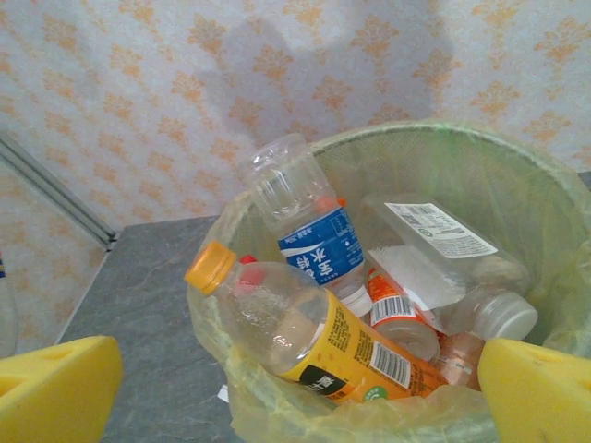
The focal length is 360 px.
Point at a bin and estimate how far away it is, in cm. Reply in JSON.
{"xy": [503, 185], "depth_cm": 29.5}
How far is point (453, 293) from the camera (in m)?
0.257
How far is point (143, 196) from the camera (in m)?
0.777
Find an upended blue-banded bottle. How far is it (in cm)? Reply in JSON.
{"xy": [294, 197], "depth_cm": 28.4}
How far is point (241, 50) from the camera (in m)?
0.495
